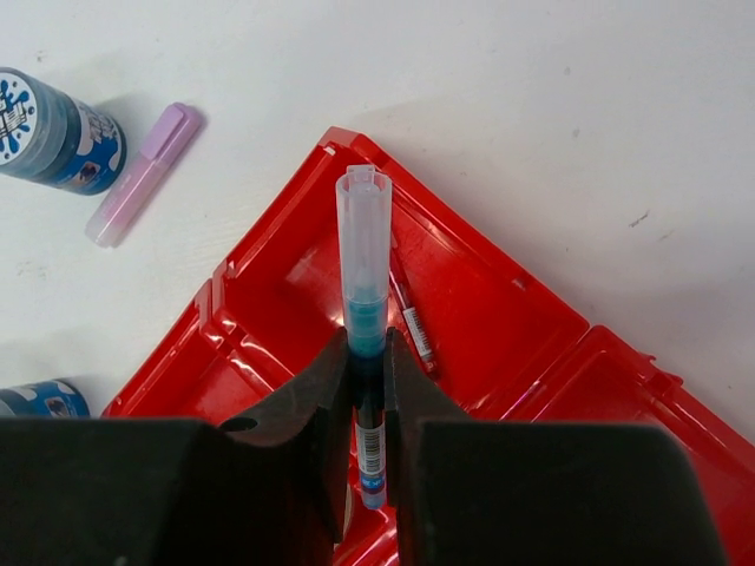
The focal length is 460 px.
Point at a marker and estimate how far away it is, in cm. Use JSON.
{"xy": [179, 123], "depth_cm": 31.7}
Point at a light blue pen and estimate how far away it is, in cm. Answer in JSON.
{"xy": [362, 189], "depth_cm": 9.9}
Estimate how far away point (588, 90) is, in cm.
28.3
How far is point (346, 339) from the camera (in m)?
0.129
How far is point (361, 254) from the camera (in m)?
0.105
